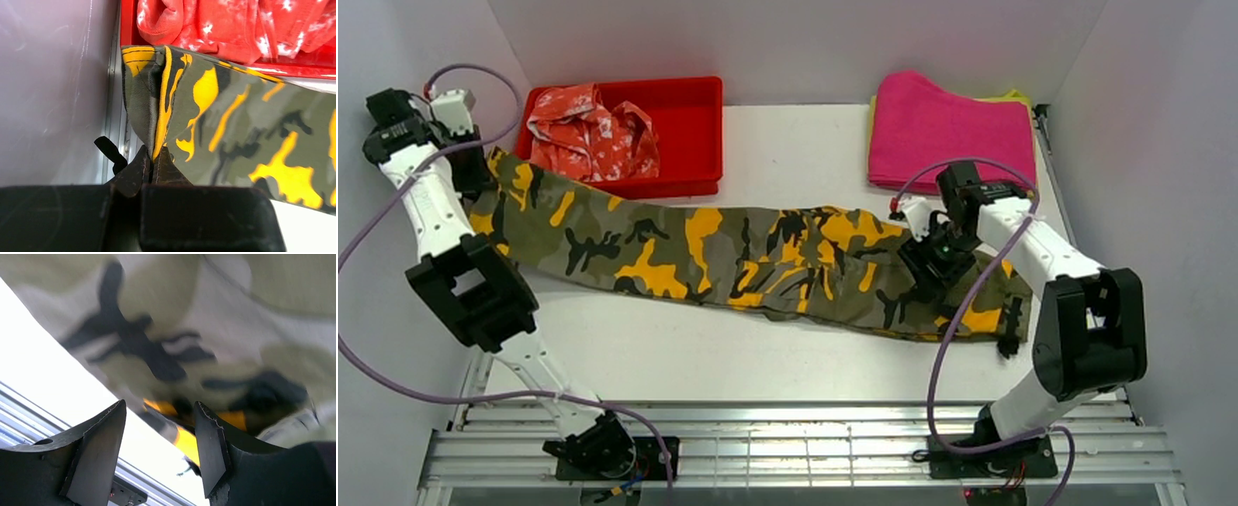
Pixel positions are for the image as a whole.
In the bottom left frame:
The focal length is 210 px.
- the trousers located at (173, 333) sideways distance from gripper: right by 0.01 meters
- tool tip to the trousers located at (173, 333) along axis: 0.05 meters
